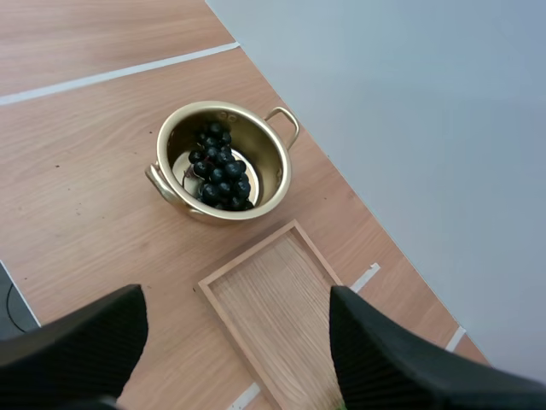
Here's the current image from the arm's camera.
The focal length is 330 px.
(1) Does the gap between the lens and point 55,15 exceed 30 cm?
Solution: Yep.
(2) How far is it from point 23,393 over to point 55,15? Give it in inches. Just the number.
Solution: 22.6
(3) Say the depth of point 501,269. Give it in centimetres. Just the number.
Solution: 42.8
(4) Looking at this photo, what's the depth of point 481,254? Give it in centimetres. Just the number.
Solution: 43.9
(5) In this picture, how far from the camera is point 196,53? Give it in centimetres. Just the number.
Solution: 54.5
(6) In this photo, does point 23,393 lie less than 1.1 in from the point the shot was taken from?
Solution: Nope.
